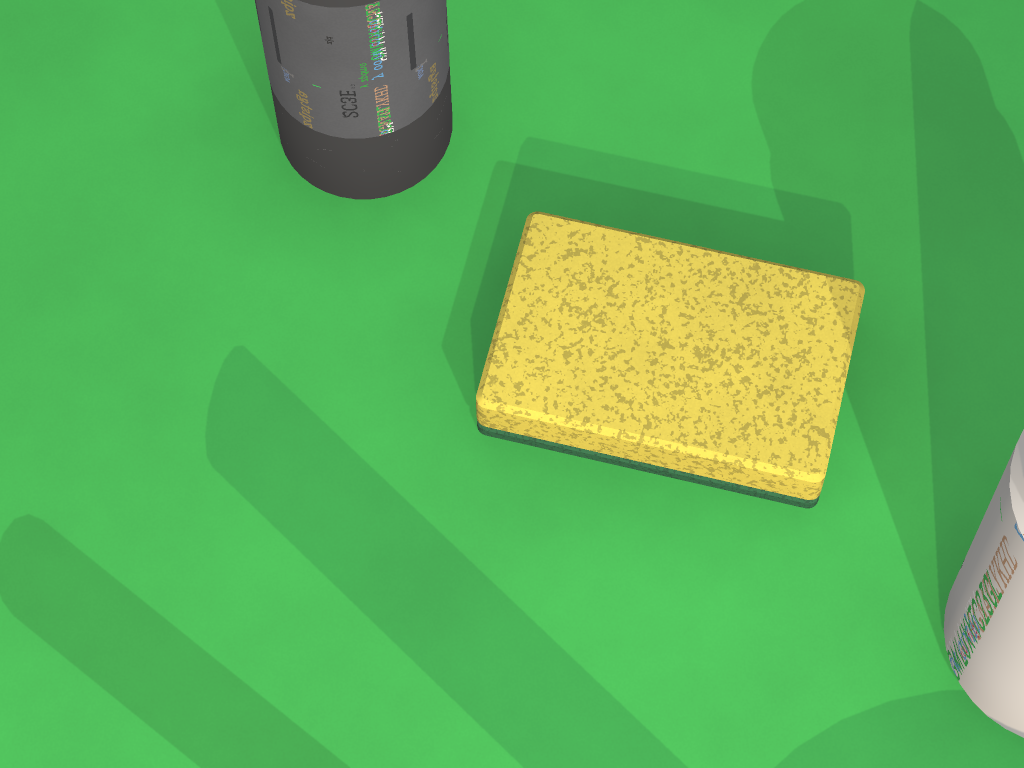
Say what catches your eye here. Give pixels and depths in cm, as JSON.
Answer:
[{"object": "sponge", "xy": [670, 359], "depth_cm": 76.8}]

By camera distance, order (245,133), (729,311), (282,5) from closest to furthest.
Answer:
(282,5) → (729,311) → (245,133)

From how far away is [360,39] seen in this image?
73.3 cm

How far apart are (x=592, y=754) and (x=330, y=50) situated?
0.23 m

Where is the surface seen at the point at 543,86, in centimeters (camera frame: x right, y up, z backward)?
(1.1, 10.3, -84.0)

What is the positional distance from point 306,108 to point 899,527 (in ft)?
0.76

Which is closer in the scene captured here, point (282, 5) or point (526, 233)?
point (282, 5)

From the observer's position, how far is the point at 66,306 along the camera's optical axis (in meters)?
0.81

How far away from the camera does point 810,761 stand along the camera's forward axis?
73.7 cm

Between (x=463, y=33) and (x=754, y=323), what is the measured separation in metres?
0.16

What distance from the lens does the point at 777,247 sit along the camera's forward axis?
0.81m

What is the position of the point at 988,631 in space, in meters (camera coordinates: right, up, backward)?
(0.137, -0.071, -0.695)

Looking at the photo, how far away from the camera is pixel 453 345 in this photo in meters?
0.80

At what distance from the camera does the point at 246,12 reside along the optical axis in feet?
2.80

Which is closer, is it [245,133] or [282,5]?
[282,5]

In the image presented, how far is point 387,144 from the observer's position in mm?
792

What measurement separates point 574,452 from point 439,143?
120 mm

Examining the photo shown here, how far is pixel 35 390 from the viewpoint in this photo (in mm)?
792
